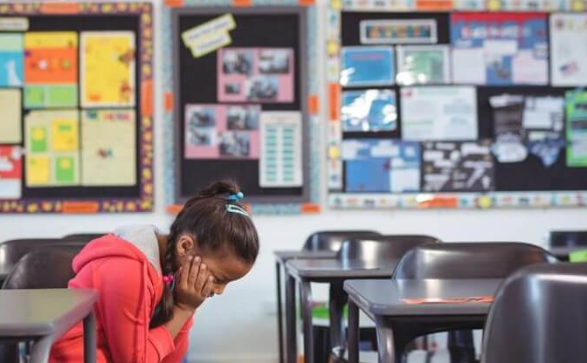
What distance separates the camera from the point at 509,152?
168 inches

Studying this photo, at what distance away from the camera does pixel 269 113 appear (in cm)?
418

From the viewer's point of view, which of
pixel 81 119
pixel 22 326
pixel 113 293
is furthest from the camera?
pixel 81 119

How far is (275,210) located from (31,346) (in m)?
3.14

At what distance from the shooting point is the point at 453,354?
225 centimetres

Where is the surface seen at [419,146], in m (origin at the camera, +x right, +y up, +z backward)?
(0.70, 0.19, -4.23)

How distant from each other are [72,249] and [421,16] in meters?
2.97

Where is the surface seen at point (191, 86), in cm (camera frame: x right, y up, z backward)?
(-56, 52, -416)

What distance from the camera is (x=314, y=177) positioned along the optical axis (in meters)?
4.17

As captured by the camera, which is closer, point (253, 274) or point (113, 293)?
point (113, 293)

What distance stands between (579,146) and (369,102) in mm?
1190

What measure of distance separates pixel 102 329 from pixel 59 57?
9.63ft

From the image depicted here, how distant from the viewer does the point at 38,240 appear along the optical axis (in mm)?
2455

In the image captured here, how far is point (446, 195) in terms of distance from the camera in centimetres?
422

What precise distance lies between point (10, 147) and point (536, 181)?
2906mm

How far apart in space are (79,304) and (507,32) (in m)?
3.61

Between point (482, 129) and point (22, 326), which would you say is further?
point (482, 129)

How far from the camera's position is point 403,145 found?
4.22 m

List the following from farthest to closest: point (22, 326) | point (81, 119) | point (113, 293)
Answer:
point (81, 119), point (113, 293), point (22, 326)

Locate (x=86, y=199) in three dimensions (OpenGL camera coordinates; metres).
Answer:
(-1.13, -0.10, -4.07)

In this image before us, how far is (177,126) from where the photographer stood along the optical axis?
414 centimetres

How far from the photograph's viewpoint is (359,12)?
4.25 metres
